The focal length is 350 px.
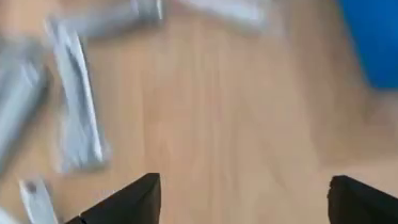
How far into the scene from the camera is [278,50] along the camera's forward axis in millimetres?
211

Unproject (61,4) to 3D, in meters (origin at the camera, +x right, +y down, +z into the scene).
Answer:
(-0.093, -0.072, 0.237)

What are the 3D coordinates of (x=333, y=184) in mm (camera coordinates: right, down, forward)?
(40, 22, 99)

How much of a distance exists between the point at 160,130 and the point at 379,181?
0.12 m

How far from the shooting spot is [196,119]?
19.4 cm

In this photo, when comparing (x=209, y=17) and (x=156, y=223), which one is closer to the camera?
(x=156, y=223)

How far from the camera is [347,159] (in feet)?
0.58

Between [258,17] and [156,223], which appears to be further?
[258,17]

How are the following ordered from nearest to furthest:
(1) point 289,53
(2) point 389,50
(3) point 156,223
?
(3) point 156,223 < (2) point 389,50 < (1) point 289,53

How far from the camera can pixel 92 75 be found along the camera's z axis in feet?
0.69

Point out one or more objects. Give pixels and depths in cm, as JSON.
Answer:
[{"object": "silvery packets", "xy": [6, 117], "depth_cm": 19.9}]

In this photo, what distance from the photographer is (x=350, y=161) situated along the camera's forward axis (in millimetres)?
178

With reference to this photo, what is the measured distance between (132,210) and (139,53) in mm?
152

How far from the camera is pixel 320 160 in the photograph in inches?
7.05

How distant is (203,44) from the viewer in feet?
0.71

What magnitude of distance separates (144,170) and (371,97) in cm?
13.3

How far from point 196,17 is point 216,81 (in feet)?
0.17

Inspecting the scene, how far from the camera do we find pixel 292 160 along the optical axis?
180 millimetres
